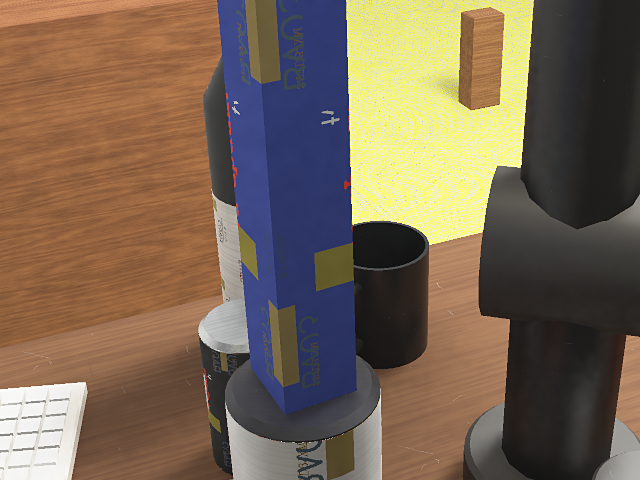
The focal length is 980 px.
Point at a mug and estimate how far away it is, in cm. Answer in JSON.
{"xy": [390, 293], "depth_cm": 80.2}
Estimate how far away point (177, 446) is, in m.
0.763
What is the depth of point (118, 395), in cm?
82.2
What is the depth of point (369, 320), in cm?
81.6
